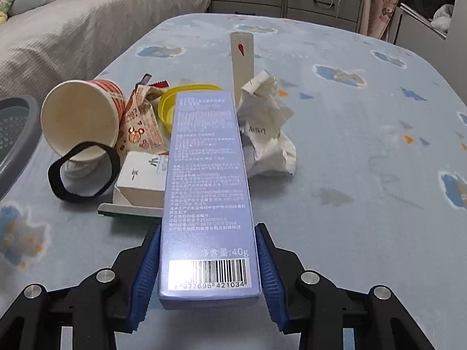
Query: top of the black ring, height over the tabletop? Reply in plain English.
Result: Its top is 3.5 cm up.
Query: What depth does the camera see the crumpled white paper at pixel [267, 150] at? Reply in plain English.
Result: Maybe 17.4 cm.
